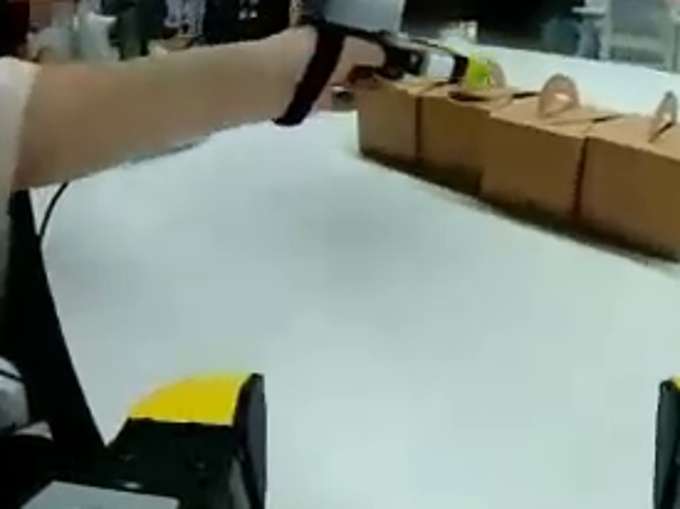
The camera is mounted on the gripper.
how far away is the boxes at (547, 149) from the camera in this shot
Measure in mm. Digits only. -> 387
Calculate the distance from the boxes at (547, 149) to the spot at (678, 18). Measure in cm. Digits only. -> 298.1
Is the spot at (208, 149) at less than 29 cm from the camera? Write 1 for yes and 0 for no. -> 0
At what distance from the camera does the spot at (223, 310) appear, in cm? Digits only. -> 35.3
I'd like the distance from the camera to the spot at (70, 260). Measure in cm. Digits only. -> 41.9
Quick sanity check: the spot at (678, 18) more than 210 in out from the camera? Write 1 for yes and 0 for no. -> 0
